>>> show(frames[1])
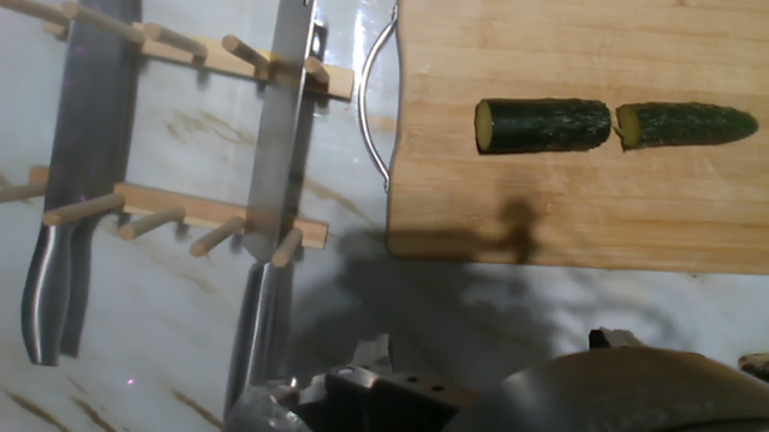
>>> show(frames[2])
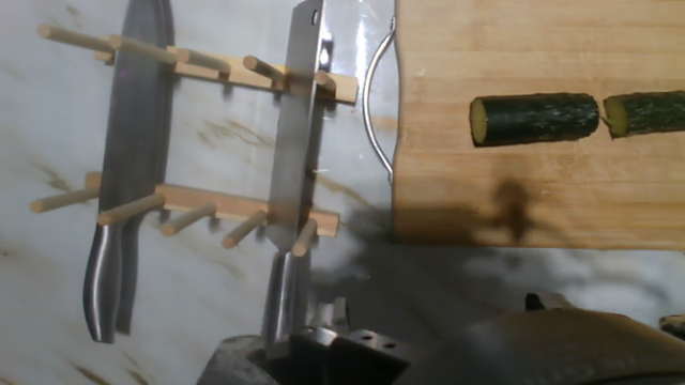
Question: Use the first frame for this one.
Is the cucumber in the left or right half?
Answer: right

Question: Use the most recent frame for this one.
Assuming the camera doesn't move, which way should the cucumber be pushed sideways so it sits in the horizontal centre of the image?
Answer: left

